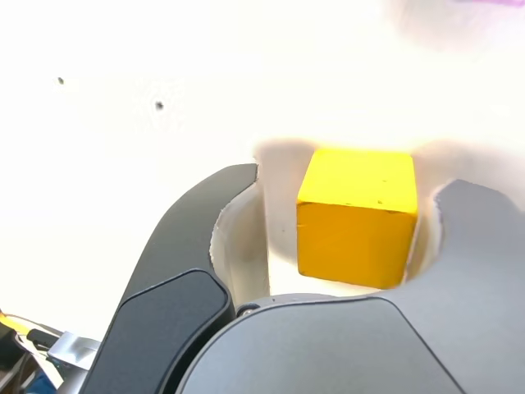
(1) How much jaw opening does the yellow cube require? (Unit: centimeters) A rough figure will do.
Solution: ~4 centimetres
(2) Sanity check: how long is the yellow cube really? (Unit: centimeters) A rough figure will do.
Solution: ~5 centimetres
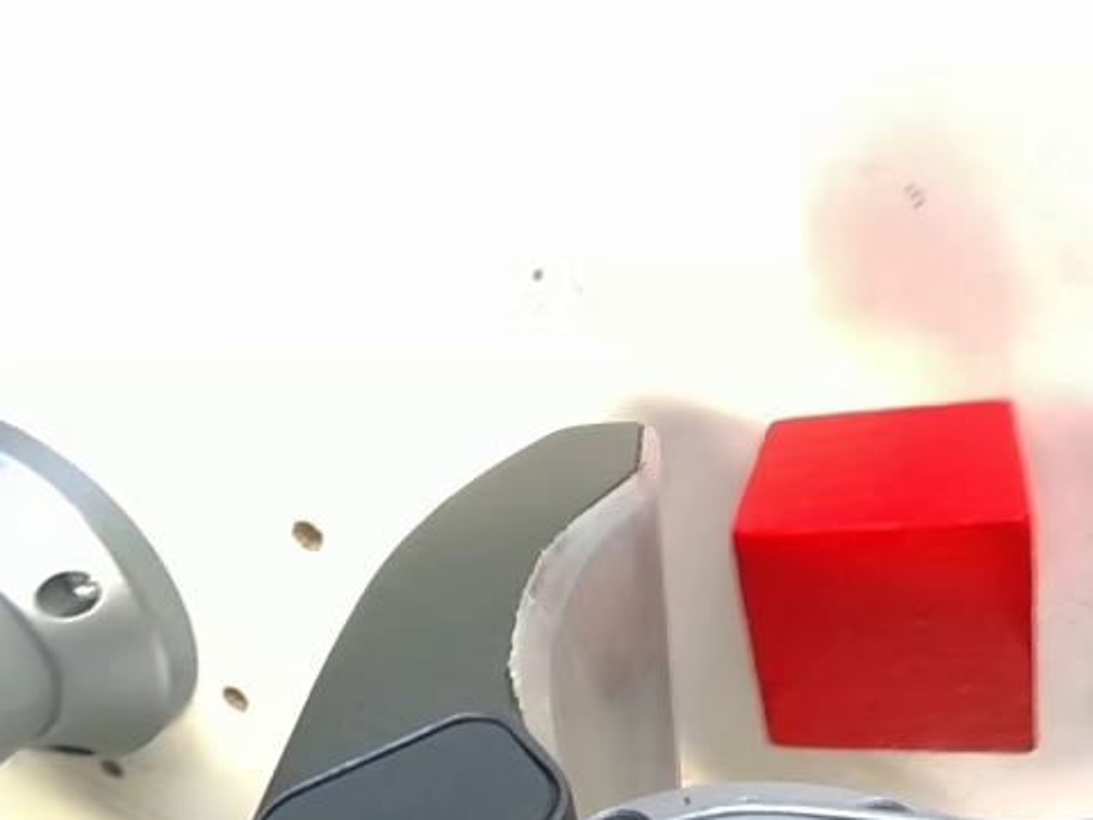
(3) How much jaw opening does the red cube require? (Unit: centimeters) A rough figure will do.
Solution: ~4 centimetres
